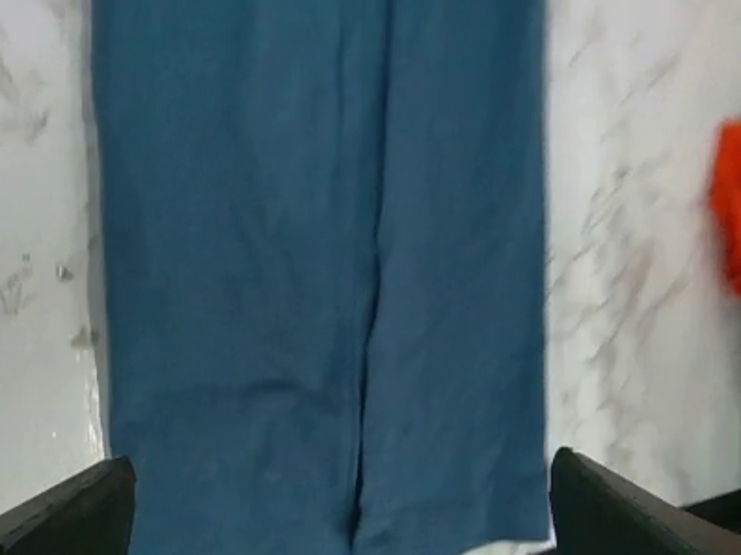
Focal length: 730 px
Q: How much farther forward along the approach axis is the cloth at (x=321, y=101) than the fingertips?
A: Approx. 21.2 centimeters.
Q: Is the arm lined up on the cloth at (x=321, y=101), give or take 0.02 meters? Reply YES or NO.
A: NO
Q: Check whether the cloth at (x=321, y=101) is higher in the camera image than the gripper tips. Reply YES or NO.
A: YES.
